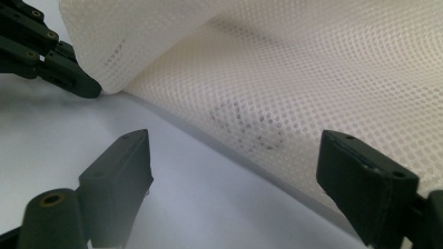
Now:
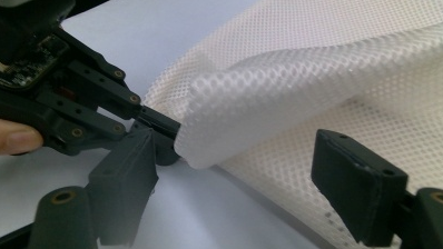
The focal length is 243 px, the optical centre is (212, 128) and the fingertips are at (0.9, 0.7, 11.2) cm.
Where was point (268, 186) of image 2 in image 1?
[183, 109]
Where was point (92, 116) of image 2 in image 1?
[4, 41]
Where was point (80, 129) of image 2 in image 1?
out of view
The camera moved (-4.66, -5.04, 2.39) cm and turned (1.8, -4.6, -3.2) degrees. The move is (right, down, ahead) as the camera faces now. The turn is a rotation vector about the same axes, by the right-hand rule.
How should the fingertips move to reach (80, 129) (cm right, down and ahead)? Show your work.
Match in image 1: out of view, so can't triangulate
Estimated depth ~ 15.2 cm
Right of the camera = (x - centre x) * depth / focal length = (80 - 212) * 15.2 / 243 = -8.3 cm
Down from the camera = (y - centre y) * depth / focal length = (129 - 128) * 15.2 / 243 = 0.1 cm
Offset = (right, down, depth) - fingertips = (-8.3, 0.1, 15.2) - (0.9, 0.7, 11.2) = (-9.2, -0.6, 4.0) cm
Between the fingers? no
